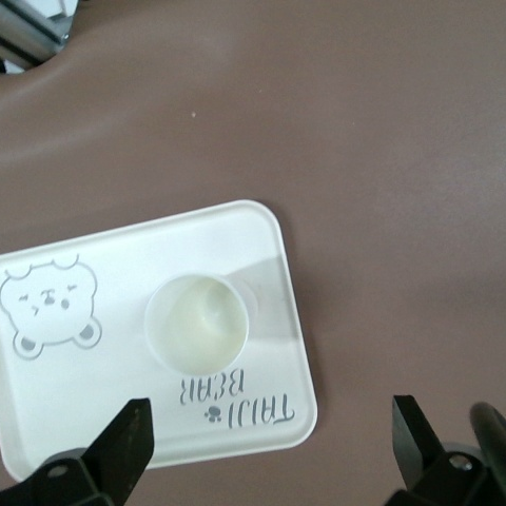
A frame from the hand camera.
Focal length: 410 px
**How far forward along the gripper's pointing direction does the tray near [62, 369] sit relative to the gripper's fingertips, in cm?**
22.0 centimetres.

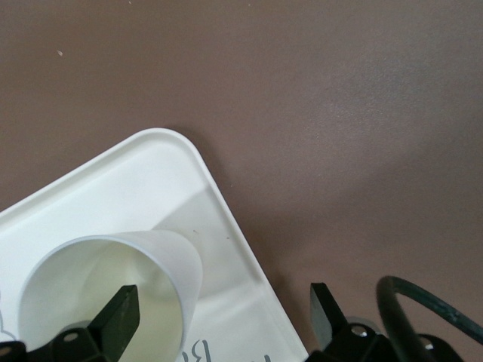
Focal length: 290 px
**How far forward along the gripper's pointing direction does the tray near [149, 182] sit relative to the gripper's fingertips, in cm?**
5.2 centimetres.

